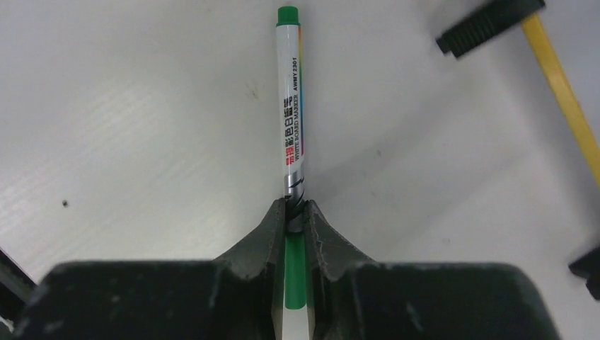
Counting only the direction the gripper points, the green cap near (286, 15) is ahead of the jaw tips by 4.9 centimetres.
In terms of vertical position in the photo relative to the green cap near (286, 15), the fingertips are further down.
